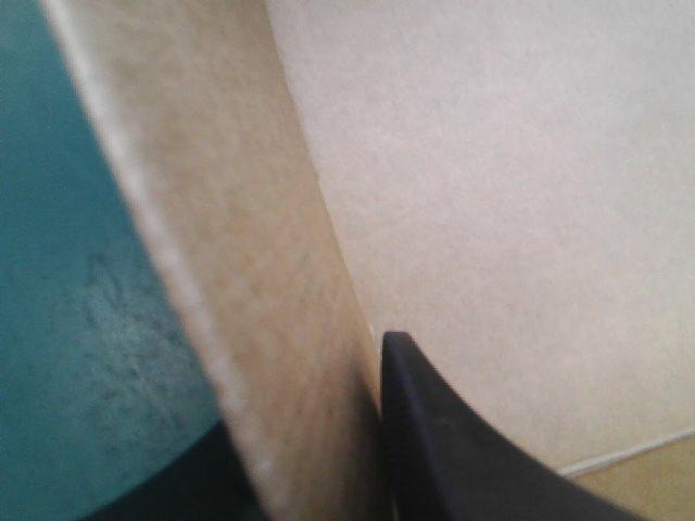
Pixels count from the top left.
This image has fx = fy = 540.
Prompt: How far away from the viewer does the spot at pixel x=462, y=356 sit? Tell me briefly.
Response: Approximately 16.7cm.

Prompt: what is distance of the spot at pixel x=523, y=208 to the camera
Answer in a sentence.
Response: The spot at pixel x=523, y=208 sits about 16.0cm away.

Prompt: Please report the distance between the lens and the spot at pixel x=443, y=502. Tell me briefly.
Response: Approximately 6.1cm.

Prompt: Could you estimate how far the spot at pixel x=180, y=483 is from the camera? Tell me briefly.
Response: Looks like 6.6cm.

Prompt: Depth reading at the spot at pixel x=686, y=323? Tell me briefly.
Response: 16.9cm, roughly.

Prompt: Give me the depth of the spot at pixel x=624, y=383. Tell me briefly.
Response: 17.3cm from the camera.

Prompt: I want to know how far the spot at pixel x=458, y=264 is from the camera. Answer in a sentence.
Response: That's 16.3cm.

